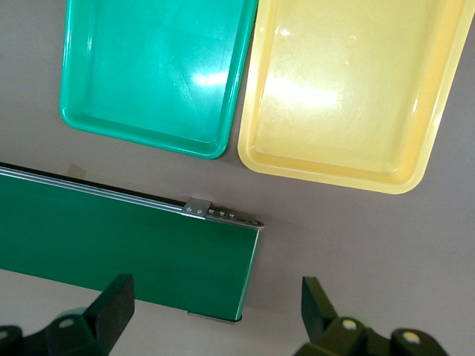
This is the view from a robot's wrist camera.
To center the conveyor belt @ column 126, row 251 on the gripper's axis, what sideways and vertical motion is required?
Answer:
left: 5.9 in; down: 2.9 in
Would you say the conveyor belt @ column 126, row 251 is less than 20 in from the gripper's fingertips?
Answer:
yes
